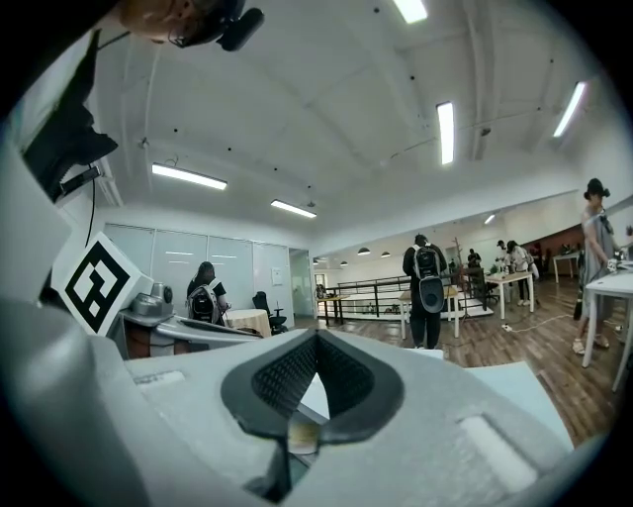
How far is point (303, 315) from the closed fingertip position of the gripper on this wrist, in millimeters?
4726

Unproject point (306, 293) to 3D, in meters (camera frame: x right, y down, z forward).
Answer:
(-0.386, 1.253, 4.649)

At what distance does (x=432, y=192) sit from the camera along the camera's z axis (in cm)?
289.4

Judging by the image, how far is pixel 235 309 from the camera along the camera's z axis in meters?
2.892

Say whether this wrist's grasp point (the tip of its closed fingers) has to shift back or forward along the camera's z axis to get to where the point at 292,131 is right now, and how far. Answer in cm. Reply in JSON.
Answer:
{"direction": "forward", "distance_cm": 201.3}

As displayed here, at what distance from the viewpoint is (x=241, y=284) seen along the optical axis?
10.276 feet

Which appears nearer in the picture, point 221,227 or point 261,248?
point 221,227

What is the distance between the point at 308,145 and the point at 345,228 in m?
2.505

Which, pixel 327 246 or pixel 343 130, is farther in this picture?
pixel 327 246

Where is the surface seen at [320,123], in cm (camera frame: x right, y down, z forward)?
(4.5, -220.0, 203.6)

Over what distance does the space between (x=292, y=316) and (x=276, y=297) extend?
70.3cm

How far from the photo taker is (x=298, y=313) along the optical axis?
4358 mm

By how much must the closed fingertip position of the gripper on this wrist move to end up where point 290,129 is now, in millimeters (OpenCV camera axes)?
(-468, -2178, 1975)

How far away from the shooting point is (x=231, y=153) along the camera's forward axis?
2.280 m

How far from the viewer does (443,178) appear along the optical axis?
8.846ft

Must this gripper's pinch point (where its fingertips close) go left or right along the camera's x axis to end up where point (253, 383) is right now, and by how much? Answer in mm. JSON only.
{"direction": "left", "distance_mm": 19}

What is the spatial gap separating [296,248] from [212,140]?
341.1 cm

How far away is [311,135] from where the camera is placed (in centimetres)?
224.6

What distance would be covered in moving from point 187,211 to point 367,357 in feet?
12.778

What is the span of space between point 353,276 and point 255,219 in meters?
3.579

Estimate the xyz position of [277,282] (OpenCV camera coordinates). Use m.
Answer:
(-1.071, 0.748, 3.806)

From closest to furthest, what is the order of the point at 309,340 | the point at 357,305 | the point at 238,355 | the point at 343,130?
the point at 238,355 → the point at 309,340 → the point at 343,130 → the point at 357,305

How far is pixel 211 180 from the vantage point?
1.859m

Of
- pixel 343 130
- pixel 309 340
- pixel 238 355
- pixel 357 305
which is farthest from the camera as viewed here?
pixel 357 305

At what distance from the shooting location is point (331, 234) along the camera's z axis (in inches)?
181.13

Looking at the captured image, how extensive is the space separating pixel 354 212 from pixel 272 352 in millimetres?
4416

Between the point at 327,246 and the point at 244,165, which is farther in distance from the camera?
the point at 327,246
